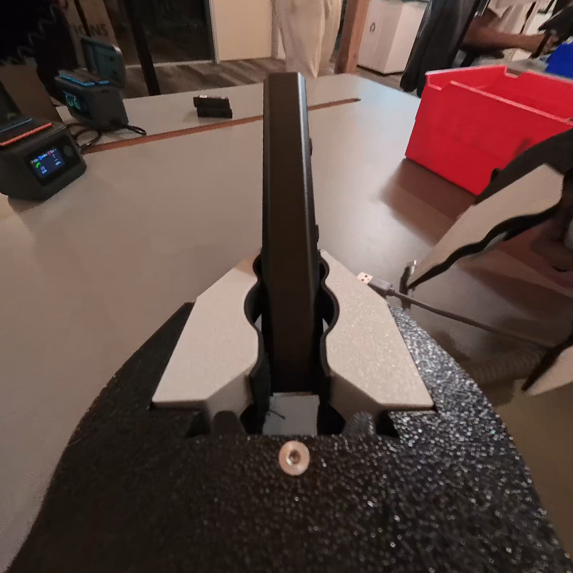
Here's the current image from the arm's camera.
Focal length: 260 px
Q: Depth estimate for the spot at (463,308), please. Round it.
A: About 22 centimetres
Q: How far is the red bin at pixel (484,128) from where the picture was taken? Round it.
A: About 29 centimetres
Q: Give me the range from the camera to the small black block at pixel (212,106). Round it.
A: About 42 centimetres
Q: For this image, determine the depth of the black hub at pixel (286,182). Round it.
A: About 12 centimetres
Q: Find the depth of the spot at (236,31). Round it.
A: About 323 centimetres
Q: What's the depth of the spot at (145,135) in this frame? Round it.
A: About 37 centimetres
